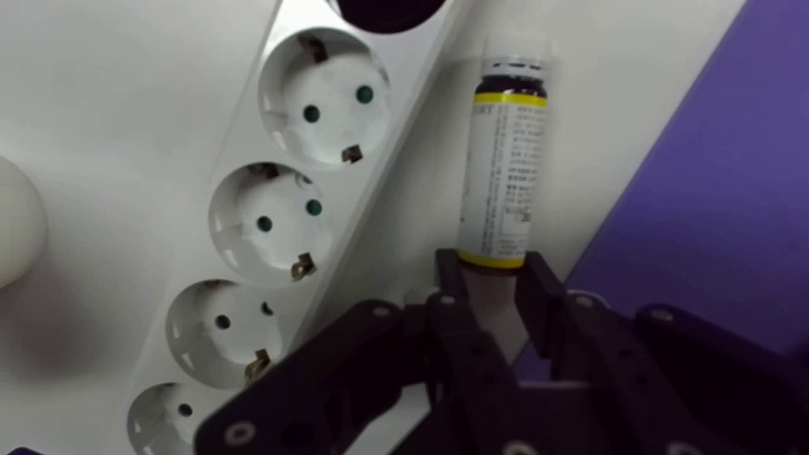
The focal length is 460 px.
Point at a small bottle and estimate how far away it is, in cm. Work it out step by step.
Position in the image: (507, 134)
Edges: (492, 268), (518, 36)
Span in pixels = √((518 − 492)² + (268 − 36)²) = 233 px
True span ≈ 7.7 cm
Depth = focal length × true span ÷ span in pixels = 460 × 7.7 ÷ 233 = 15.2 cm
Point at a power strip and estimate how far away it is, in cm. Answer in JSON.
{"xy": [279, 201], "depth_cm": 16.0}
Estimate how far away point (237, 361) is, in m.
0.180
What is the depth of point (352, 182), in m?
0.149
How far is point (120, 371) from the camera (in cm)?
21.1
